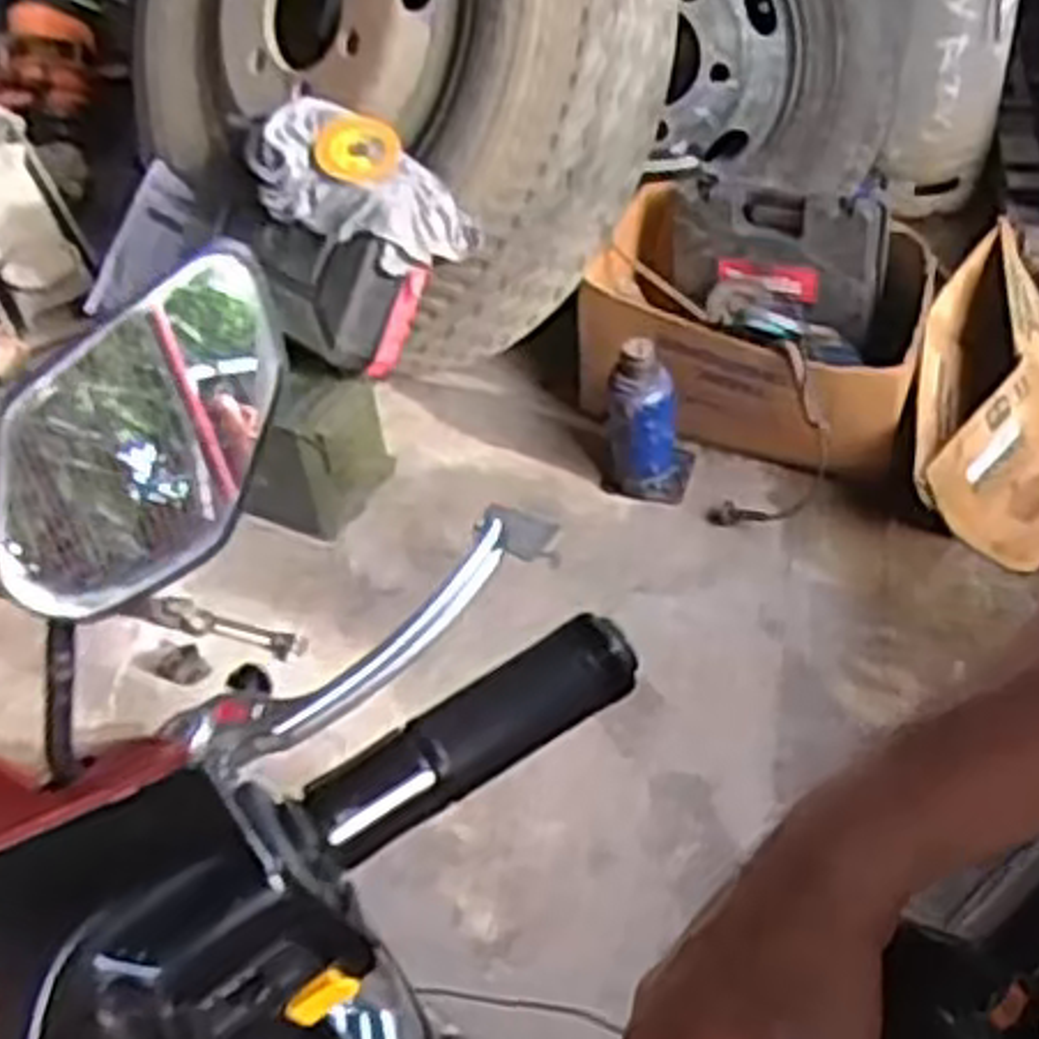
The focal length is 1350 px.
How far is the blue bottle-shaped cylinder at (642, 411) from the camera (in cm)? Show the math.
Endpoints: (639, 340), (644, 501)
Real size ≈ 23.3 cm
Size in the image = √((644 - 639)² + (501 - 340)²) = 161 px
Distance from the camera = focal length · real size / size in the image = 1350 · 23.3 / 161 = 195.4 cm
